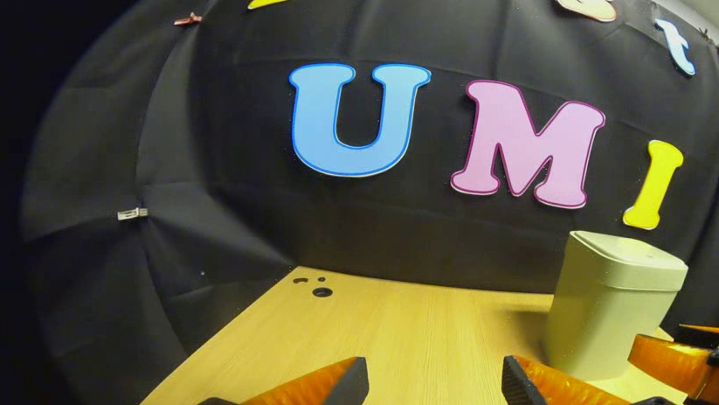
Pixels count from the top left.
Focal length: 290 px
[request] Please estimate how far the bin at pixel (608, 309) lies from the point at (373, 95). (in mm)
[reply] 671
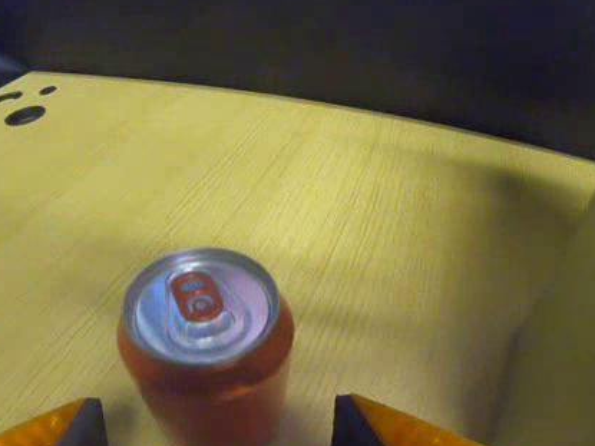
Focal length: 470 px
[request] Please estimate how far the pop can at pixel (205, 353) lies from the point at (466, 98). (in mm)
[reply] 384
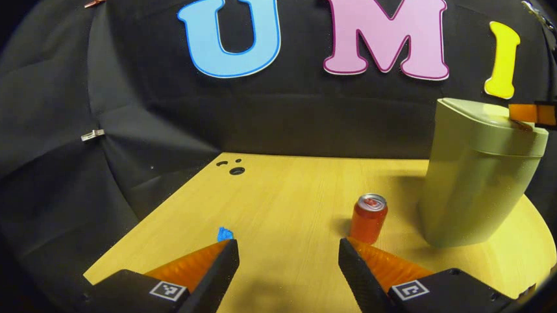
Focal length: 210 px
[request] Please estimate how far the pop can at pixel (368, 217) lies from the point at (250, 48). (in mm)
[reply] 539
